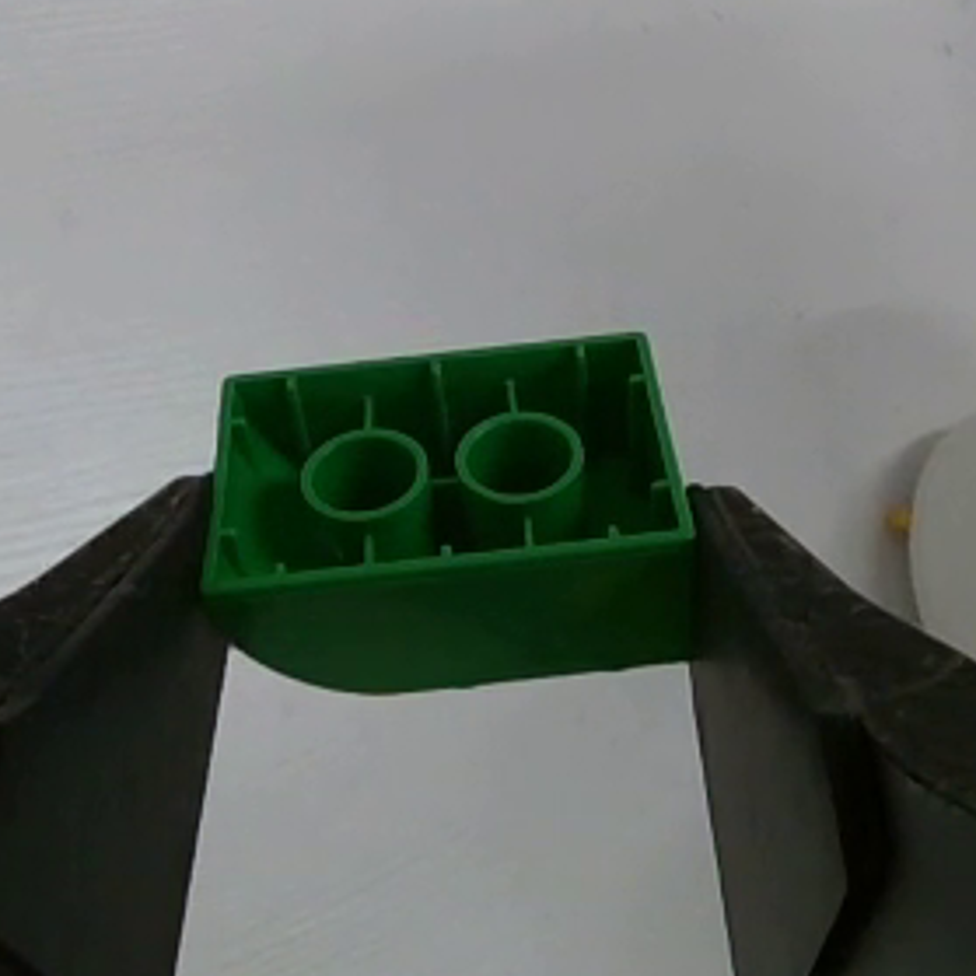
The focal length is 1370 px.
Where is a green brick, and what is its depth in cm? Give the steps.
Position in the image: (439, 519)
Edge pixels: (213, 545), (682, 495)
Span in the image = √((682 − 213)² + (545 − 495)²) = 472 px
Physical span ≈ 4.7 cm
Depth = focal length × physical span ÷ span in the image = 1370 × 4.7 ÷ 472 = 13.6 cm
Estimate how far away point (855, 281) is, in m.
0.585
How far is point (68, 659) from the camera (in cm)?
9.7
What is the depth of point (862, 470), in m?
0.554
